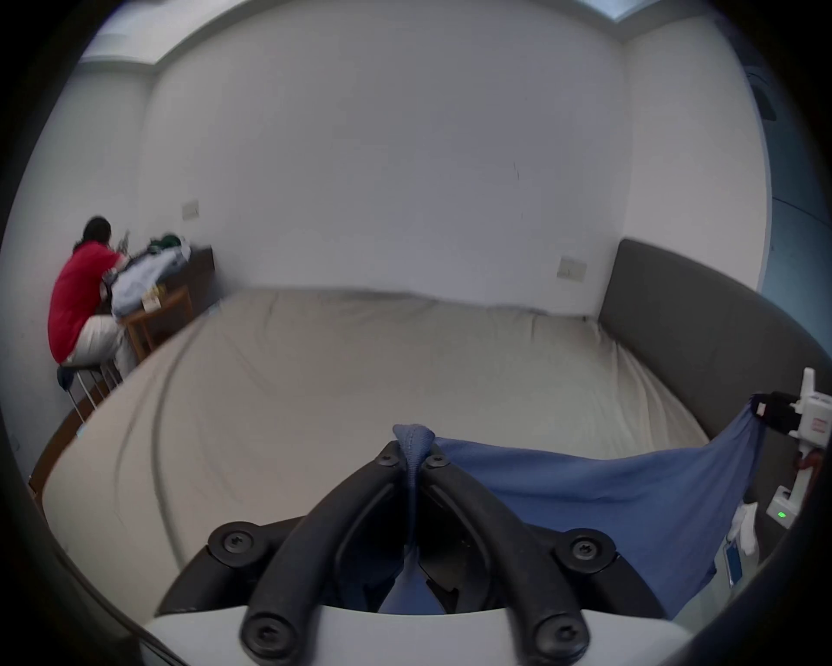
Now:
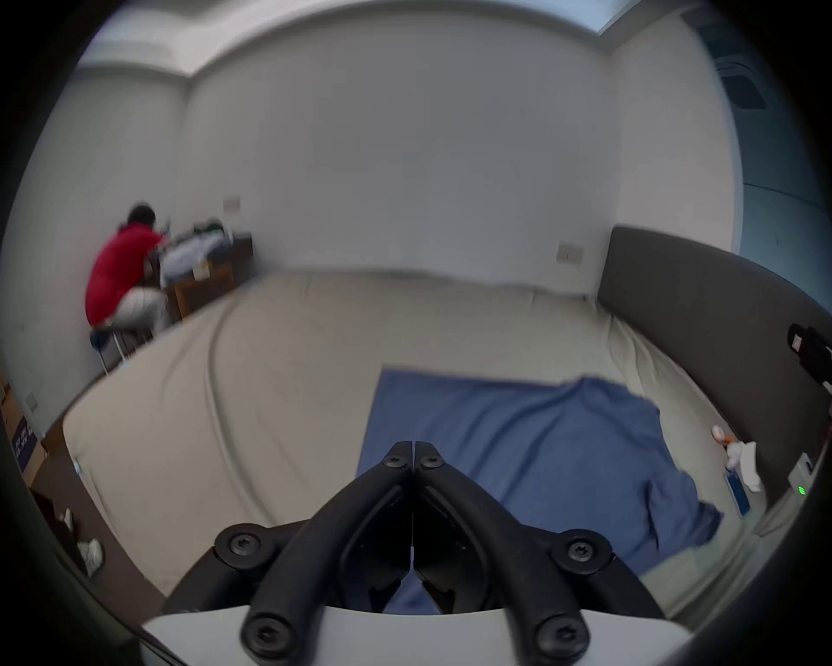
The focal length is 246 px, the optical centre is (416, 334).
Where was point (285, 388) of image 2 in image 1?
[233, 496]
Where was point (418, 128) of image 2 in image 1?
[400, 120]
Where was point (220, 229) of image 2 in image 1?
[176, 244]
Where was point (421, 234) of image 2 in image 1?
[401, 247]
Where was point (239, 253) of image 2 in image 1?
[200, 268]
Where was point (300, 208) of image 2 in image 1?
[263, 217]
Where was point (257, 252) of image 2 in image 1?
[219, 267]
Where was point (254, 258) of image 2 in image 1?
[216, 275]
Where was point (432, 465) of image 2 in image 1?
on the gripper
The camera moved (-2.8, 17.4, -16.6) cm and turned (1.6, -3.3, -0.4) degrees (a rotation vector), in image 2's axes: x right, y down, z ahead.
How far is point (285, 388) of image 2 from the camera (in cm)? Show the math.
Same point in image 1: (233, 496)
Lens distortion: too large to triangulate
Depth ≈ 46.1 cm
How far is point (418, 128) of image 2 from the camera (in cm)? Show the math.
Same point in image 1: (400, 120)
Lens distortion: too large to triangulate
Depth ≈ 100.0 cm
